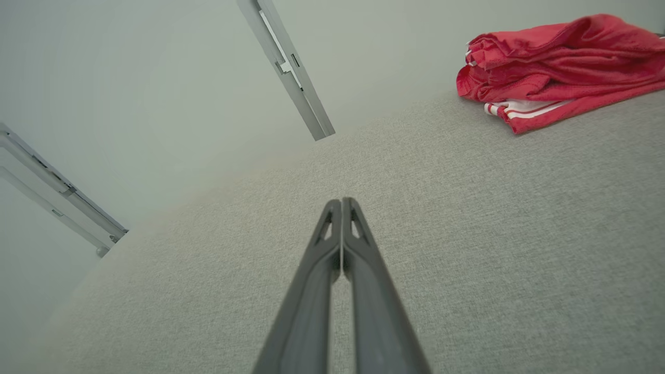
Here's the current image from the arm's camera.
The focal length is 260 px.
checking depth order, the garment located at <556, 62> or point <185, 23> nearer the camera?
The garment located at <556, 62>

